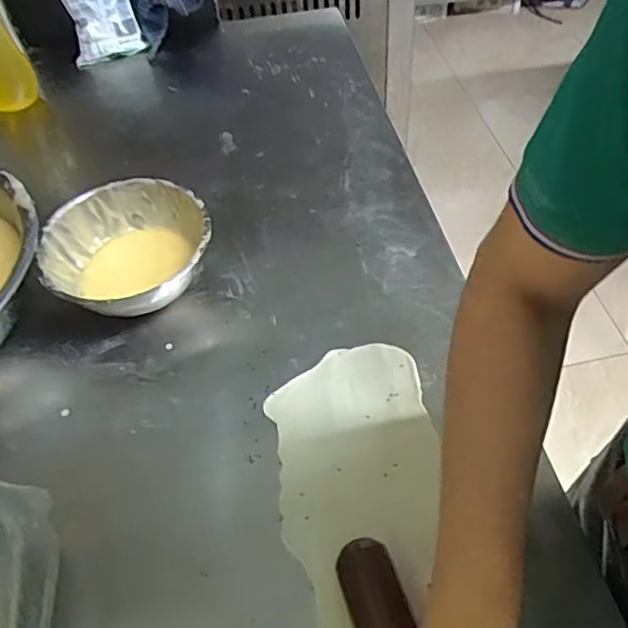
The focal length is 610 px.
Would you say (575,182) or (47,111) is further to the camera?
(47,111)

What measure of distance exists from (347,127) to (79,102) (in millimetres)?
412

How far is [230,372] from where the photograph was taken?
575 millimetres

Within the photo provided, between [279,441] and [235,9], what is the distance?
0.836 metres

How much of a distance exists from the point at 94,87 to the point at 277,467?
0.705 m

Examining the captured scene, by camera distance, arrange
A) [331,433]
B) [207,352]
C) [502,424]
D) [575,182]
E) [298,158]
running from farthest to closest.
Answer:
1. [298,158]
2. [207,352]
3. [331,433]
4. [502,424]
5. [575,182]

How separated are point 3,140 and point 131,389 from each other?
1.613 feet

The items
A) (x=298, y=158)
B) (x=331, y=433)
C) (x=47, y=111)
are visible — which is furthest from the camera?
(x=47, y=111)

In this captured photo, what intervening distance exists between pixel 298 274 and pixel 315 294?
3.7cm

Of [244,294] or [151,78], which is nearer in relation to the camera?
[244,294]

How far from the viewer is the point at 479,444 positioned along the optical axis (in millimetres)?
363

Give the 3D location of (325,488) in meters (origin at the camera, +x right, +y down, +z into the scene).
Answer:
(0.010, 0.142, 0.496)

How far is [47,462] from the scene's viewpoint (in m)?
0.534

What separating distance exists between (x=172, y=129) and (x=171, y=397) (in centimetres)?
43.7

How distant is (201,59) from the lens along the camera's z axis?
904 mm

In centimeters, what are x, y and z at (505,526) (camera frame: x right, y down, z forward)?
(11.3, 12.5, 35.5)

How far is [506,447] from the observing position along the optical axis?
14.10 inches

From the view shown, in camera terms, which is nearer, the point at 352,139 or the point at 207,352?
the point at 207,352

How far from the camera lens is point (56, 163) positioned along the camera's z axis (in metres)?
0.850

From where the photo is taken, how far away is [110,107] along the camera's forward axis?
0.893m

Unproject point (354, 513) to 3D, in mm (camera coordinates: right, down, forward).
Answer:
(33, 158, 480)

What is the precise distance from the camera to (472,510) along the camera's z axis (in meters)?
0.360

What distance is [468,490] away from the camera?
36.2 centimetres
